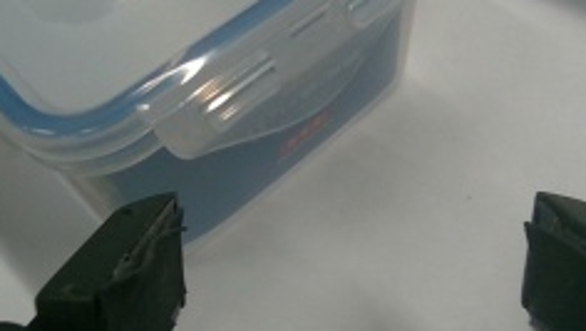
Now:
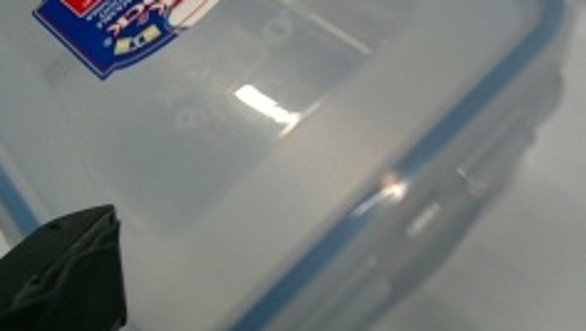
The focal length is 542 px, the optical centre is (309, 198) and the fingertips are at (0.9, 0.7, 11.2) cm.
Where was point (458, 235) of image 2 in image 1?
[343, 109]
